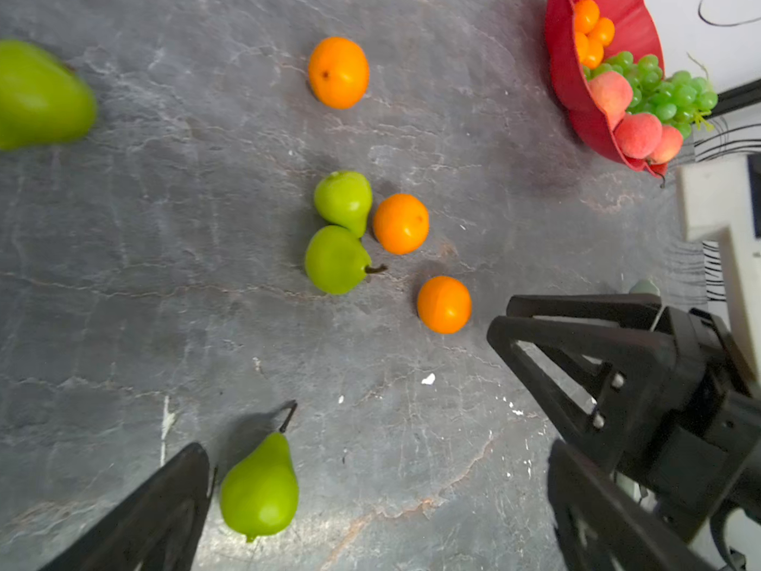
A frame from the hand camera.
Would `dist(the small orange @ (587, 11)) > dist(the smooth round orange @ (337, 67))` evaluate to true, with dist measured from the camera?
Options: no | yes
yes
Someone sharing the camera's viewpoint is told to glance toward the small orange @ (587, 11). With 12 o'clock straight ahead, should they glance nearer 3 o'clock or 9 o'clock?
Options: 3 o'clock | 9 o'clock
3 o'clock
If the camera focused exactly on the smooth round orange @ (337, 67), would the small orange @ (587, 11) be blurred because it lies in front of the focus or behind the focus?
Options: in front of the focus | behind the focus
behind the focus
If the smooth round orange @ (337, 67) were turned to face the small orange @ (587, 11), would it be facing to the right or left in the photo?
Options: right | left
right
